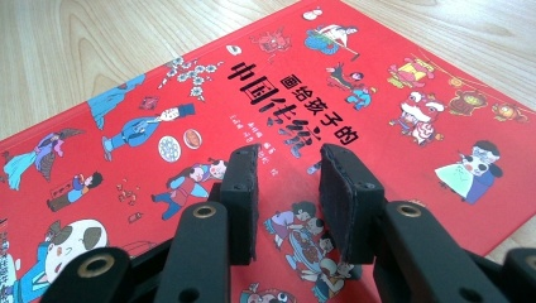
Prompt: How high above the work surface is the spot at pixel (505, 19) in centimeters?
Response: It's 0.0 cm up.

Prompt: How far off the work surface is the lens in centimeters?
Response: The camera is at 11.5 cm.

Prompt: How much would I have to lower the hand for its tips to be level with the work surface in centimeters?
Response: The drop is 1.6 cm.

